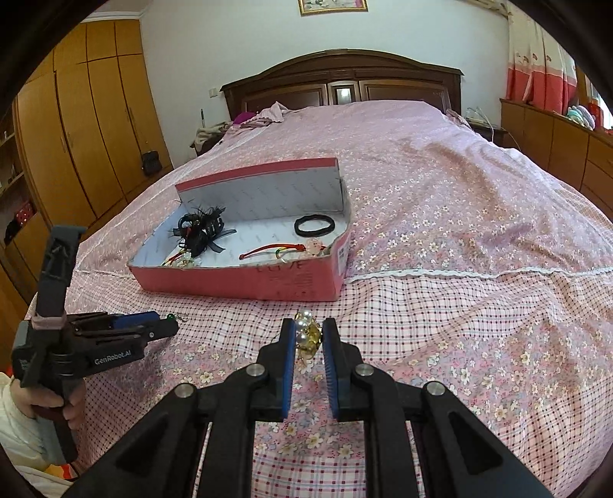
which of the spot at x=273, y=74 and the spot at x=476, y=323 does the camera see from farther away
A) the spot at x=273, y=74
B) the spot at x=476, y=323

A

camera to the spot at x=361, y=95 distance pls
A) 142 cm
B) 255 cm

A

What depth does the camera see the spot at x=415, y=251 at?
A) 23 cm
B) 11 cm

A

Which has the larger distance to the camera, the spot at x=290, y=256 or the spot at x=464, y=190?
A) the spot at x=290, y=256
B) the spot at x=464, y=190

B

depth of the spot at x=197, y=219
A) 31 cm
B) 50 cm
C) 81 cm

A

